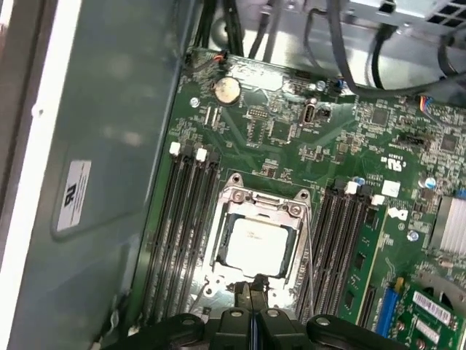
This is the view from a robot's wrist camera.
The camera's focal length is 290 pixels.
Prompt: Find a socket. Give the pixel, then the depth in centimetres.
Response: 258,197, 22.7cm

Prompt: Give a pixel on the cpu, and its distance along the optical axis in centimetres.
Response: 256,244, 22.6cm

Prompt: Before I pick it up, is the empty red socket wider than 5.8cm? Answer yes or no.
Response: The camera can't see the empty red socket from here.

